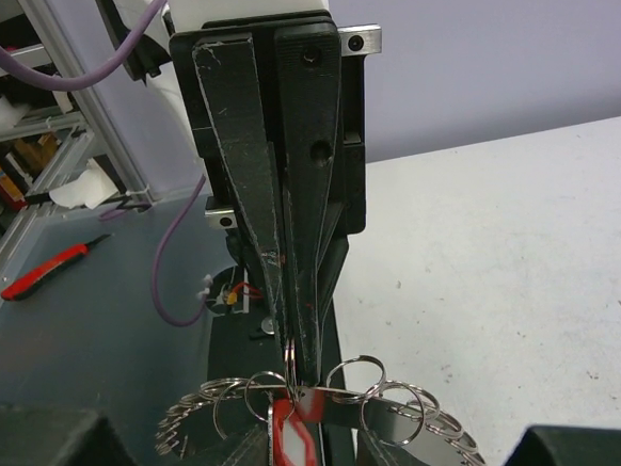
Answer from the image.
- Estimate how far from the lens the spot at pixel (x=259, y=331) is.
- The spot at pixel (x=259, y=331) sits 21.3in from the camera.
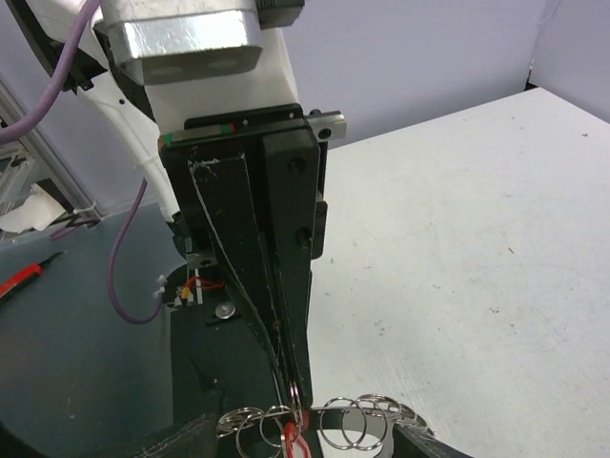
- Estimate how far from the lens the spot at pixel (x=519, y=42) is.
- The spot at pixel (x=519, y=42) sits 31.6in from the camera.
